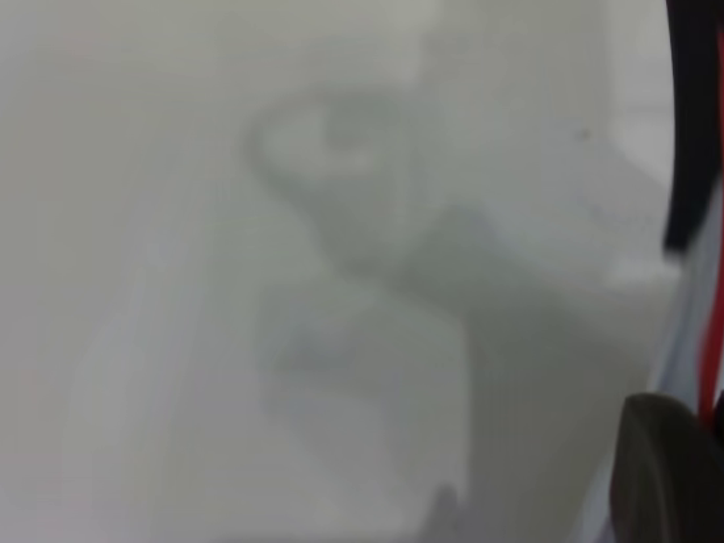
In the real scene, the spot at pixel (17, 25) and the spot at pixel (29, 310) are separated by 10.8 cm, point to point.
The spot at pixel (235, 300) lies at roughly 25.4 cm from the camera.
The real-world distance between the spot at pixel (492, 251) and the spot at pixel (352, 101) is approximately 7.3 cm.
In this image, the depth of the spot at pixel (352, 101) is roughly 28.2 cm.
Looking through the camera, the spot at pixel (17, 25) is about 29.0 cm away.
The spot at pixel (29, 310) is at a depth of 25.2 cm.
